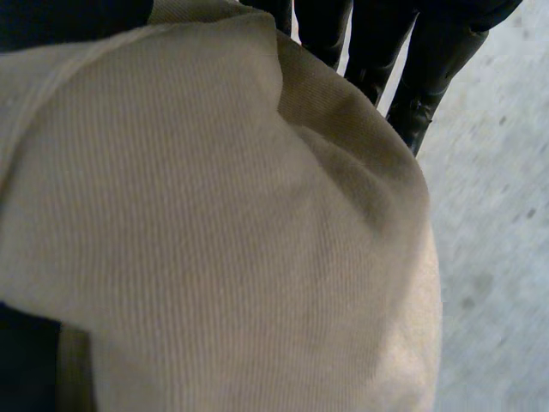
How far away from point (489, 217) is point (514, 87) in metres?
0.20

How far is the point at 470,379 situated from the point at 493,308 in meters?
0.09

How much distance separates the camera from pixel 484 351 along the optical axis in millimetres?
395

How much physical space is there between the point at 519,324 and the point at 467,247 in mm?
102

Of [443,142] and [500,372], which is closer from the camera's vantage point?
[500,372]

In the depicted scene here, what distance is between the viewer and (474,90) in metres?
0.48

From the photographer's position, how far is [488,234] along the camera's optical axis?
42.8 centimetres

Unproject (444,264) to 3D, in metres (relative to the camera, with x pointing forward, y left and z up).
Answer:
(0.430, -0.221, -0.079)

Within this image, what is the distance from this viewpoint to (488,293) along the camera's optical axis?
410 millimetres

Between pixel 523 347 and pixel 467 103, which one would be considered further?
pixel 467 103

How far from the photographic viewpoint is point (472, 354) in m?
0.40

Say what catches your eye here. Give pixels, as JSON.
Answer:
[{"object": "beige ribbed knit cloth", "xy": [214, 240]}]

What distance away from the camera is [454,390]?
0.39m

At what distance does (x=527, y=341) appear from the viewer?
1.274ft

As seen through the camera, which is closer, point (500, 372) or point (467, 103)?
point (500, 372)

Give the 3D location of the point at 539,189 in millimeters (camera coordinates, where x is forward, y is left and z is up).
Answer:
(429, -343, 18)

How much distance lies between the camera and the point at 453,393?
0.39 meters

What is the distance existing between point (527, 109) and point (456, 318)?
11.80 inches
